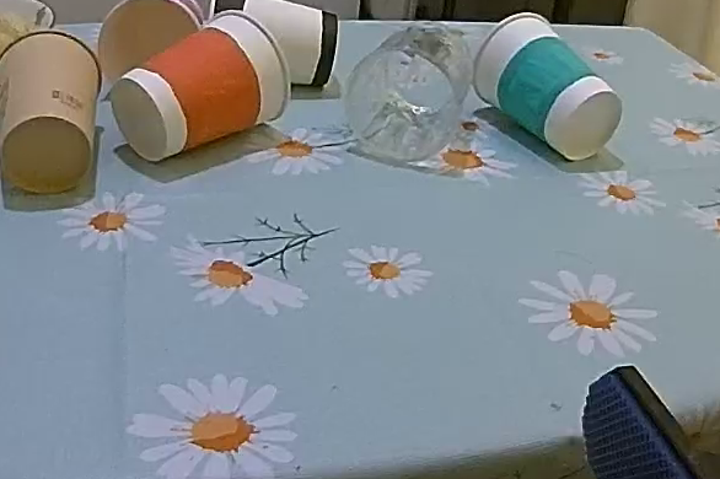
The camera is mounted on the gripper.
- To line the beige cup @ (47, 74) up horizontally with the orange-banded paper cup @ (224, 80) in the image, which way should it not slide, left or right?
- left
- Reading this photo right to left, which comes first, the beige cup @ (47, 74) or the orange-banded paper cup @ (224, 80)?
- the orange-banded paper cup
